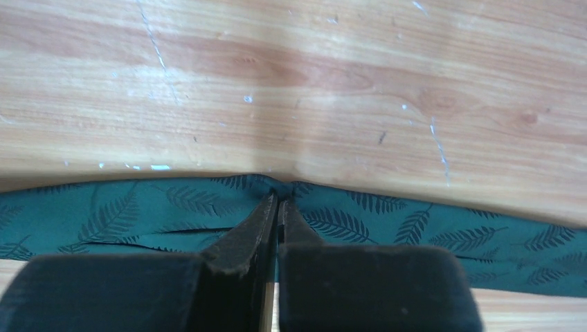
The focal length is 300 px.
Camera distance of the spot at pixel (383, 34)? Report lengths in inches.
The camera is 4.5 inches from the spot at pixel (383, 34).
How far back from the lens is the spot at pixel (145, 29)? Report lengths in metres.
0.108 metres from the camera.
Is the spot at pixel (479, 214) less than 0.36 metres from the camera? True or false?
true
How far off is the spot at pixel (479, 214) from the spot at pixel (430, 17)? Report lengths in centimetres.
Around 11.7 centimetres, point to point.
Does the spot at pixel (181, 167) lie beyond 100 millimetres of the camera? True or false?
true
